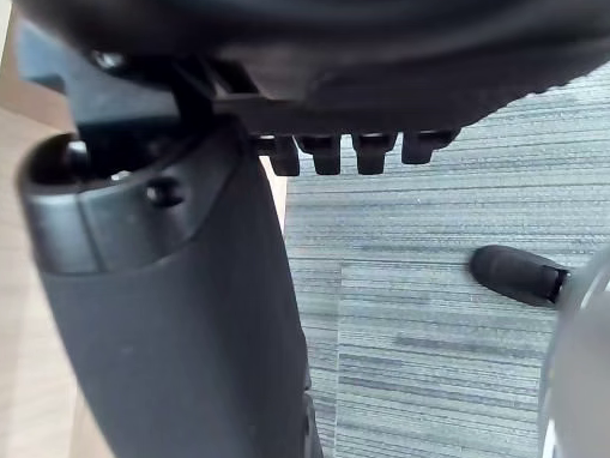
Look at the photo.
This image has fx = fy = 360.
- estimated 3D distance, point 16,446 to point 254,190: 79.5 cm.
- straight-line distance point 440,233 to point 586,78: 31.6 cm.
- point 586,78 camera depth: 50.3 cm.
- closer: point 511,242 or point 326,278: Point 511,242.
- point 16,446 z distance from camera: 61.4 cm.
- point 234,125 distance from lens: 6.4 cm.
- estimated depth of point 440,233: 55.5 cm.
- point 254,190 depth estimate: 6.8 cm.
